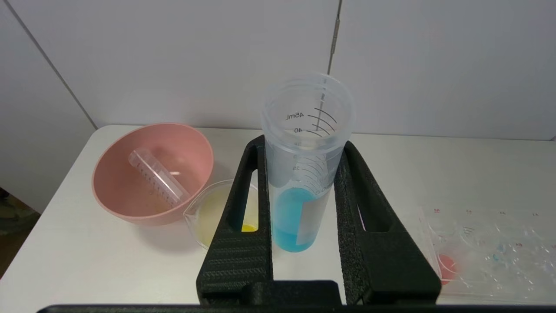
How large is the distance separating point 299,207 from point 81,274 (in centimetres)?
36.6

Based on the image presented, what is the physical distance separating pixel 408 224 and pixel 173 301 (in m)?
0.322

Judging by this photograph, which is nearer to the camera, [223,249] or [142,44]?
[223,249]

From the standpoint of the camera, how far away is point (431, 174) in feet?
1.445

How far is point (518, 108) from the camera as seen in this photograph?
0.433 m

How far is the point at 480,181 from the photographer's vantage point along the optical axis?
431 mm

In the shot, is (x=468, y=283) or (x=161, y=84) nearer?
(x=468, y=283)

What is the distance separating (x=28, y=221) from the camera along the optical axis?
46.77 inches

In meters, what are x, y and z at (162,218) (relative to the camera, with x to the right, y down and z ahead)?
(-0.132, 0.075, 0.328)

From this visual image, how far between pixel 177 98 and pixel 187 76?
5.1 centimetres

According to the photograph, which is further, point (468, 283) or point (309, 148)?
point (468, 283)

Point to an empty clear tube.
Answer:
(158, 184)

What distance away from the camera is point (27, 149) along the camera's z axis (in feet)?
1.872

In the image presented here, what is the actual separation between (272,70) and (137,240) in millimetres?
301

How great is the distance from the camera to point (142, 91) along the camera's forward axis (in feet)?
1.437

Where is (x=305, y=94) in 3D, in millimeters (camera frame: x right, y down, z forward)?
(12, -25, 115)

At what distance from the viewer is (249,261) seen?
0.235 feet

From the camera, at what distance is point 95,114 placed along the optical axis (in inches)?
18.93
